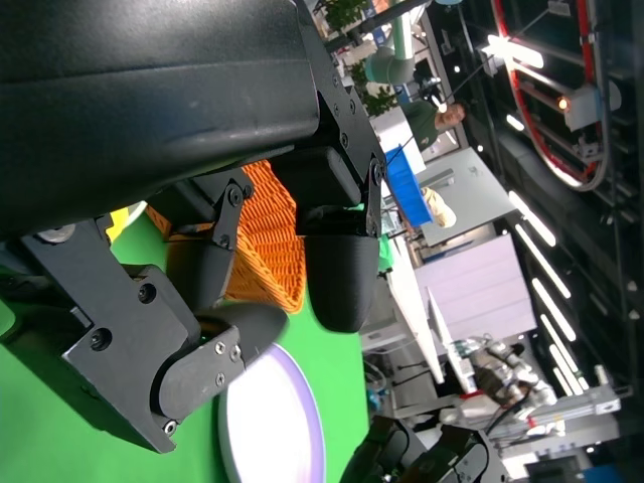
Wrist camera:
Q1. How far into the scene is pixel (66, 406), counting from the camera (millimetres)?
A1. 261 millimetres

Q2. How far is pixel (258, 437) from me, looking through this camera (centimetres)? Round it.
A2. 42 centimetres

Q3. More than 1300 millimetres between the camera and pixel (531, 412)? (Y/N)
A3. Y

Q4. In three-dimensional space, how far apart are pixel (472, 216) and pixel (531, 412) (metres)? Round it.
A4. 1.71 metres

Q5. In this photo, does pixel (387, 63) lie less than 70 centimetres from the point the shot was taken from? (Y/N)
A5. N

